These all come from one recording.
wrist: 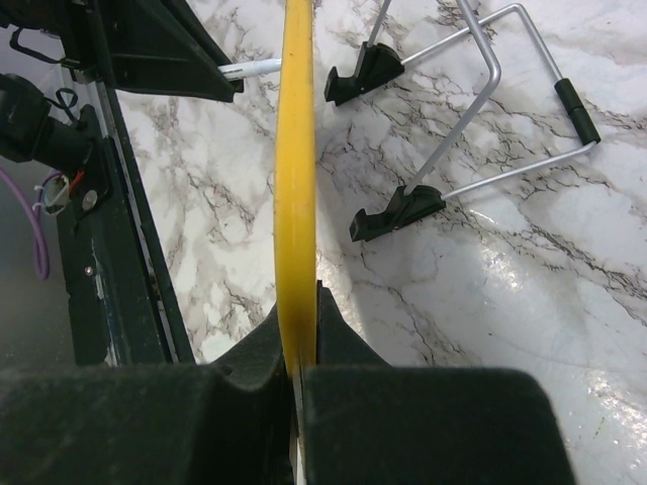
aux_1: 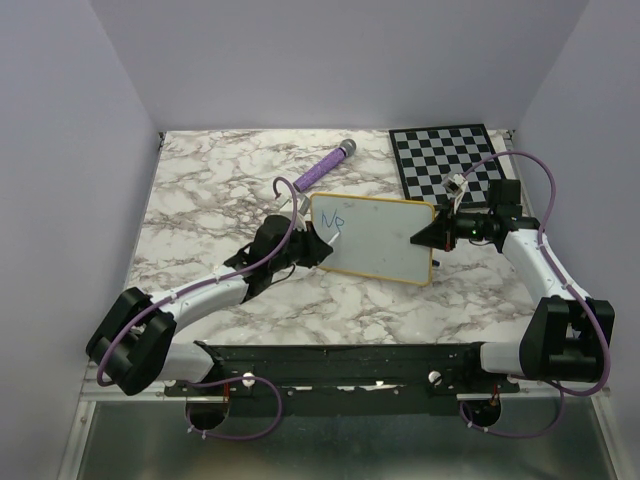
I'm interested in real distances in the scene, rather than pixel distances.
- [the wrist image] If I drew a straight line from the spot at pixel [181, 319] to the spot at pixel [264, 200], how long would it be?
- 14.6 centimetres
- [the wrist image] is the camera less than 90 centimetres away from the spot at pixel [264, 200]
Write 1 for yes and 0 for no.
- 1
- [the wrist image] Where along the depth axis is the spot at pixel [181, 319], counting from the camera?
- 39.7 centimetres
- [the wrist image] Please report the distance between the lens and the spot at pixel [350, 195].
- 34.5 centimetres
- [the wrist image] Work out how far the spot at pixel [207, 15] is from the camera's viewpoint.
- 53.1 centimetres
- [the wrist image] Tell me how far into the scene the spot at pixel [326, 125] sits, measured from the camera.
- 38.1 centimetres
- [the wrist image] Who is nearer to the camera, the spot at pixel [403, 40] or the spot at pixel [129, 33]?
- the spot at pixel [129, 33]
